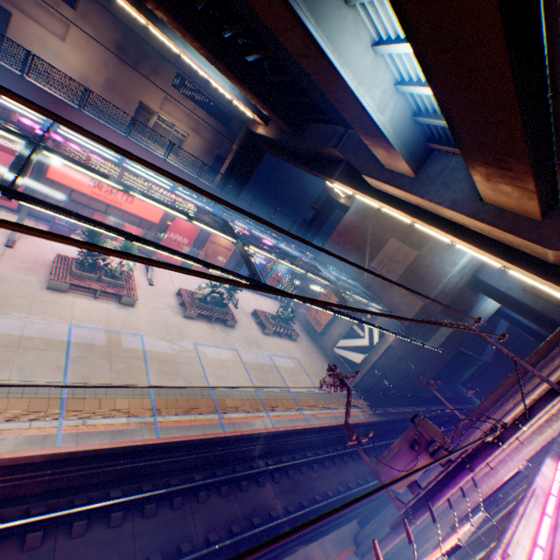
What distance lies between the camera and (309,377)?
2069cm

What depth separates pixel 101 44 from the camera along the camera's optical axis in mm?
28875

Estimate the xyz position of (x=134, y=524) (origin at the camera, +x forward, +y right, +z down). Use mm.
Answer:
(8844, -4602, 7724)

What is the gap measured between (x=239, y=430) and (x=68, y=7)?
39952 mm

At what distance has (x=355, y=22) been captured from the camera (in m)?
8.62

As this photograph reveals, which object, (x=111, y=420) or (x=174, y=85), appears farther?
(x=174, y=85)

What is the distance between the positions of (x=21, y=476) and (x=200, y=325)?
10.8 m

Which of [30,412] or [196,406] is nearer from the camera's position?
[30,412]

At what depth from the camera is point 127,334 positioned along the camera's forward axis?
44.9 feet

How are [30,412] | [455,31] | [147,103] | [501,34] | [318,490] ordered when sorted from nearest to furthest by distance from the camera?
1. [501,34]
2. [455,31]
3. [30,412]
4. [318,490]
5. [147,103]

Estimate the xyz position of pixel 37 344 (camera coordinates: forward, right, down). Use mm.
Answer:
(10594, -9187, 2433)

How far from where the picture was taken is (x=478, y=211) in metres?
11.1

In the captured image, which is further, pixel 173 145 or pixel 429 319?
pixel 173 145

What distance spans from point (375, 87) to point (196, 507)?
16.6 m

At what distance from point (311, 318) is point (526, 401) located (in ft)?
63.2

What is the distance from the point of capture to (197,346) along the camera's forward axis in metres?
16.1

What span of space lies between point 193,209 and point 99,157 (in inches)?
261

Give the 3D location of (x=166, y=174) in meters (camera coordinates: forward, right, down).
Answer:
(1.80, -0.73, -0.68)

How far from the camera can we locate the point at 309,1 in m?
7.79

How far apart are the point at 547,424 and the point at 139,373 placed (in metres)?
14.8

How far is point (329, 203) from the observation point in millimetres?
38781

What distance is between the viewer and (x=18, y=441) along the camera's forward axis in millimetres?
7902

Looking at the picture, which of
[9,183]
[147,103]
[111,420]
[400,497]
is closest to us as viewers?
[9,183]
